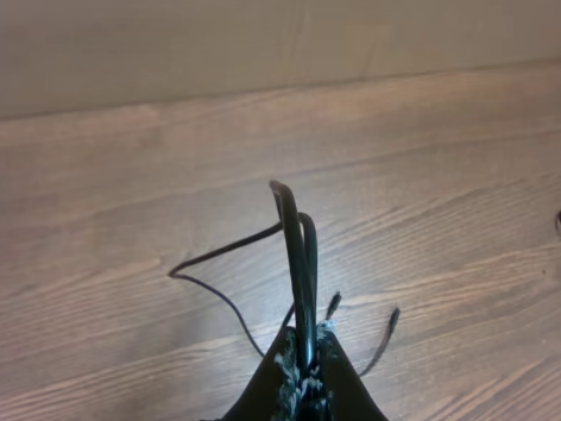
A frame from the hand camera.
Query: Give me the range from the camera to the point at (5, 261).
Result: approximately 51.4 centimetres
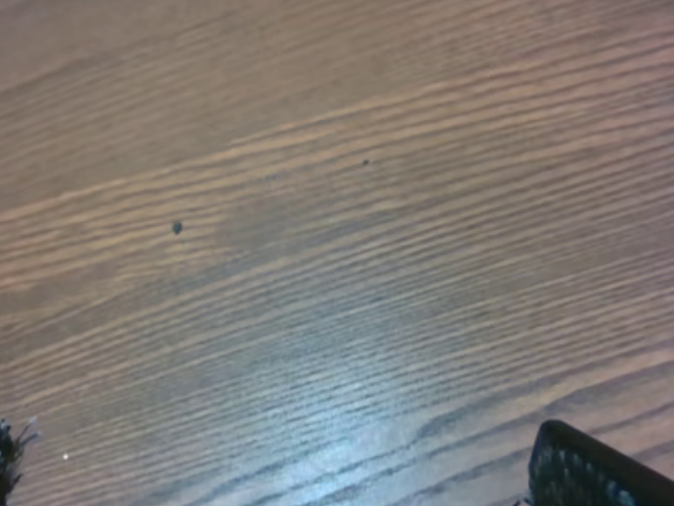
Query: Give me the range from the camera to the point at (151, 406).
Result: approximately 20.6 centimetres
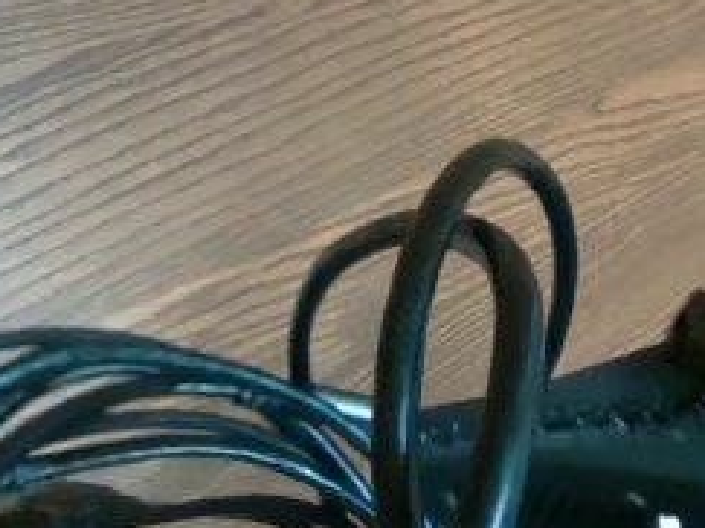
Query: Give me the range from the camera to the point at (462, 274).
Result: approximately 58.1 centimetres
